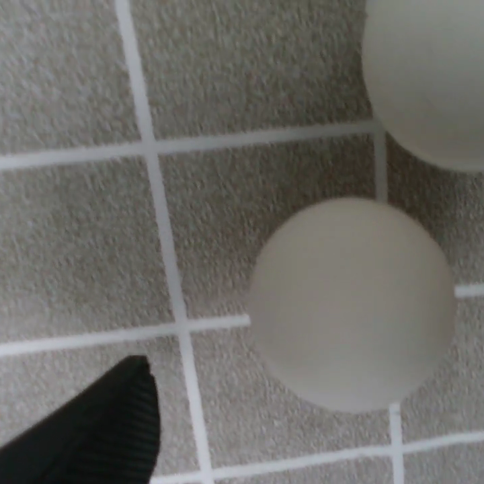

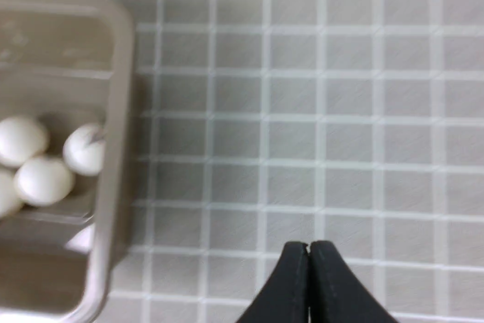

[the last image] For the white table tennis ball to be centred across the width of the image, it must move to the right.
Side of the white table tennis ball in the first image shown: right.
